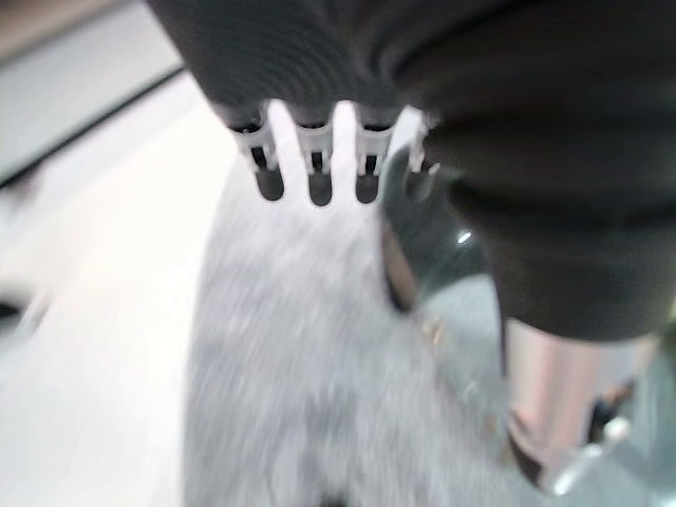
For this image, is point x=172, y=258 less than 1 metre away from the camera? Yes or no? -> Yes.
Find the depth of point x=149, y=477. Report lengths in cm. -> 53.2 centimetres.
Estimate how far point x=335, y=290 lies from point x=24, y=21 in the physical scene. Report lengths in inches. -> 35.1 inches.
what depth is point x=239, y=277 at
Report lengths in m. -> 0.703 metres.
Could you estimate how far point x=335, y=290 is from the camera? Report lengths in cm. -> 67.6 centimetres.
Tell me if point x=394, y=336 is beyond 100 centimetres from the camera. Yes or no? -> No.
